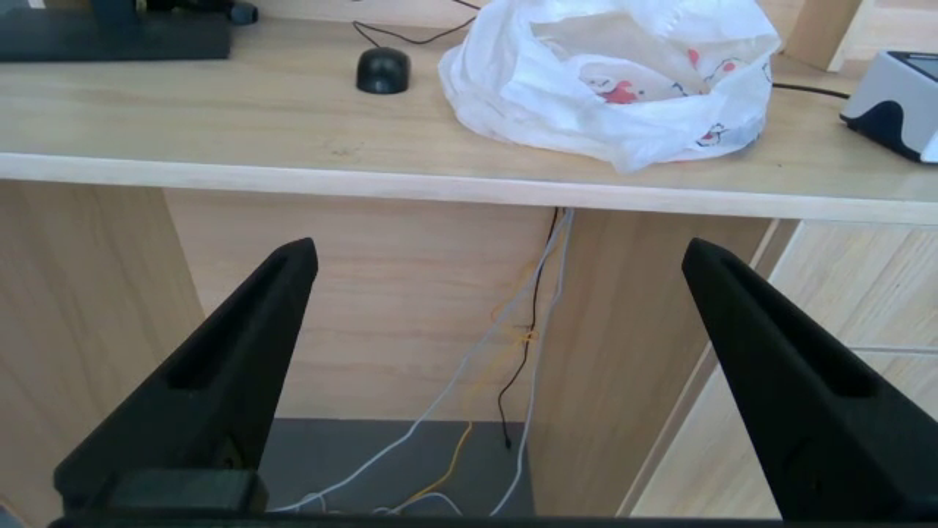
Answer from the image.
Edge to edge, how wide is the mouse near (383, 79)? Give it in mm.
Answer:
About 48 mm across.
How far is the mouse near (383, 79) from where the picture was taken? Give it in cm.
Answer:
The mouse near (383, 79) sits about 44.0 cm away.
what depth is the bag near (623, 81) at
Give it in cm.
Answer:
Maybe 44.0 cm.
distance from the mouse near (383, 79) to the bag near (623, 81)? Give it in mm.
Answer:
Looks like 223 mm.
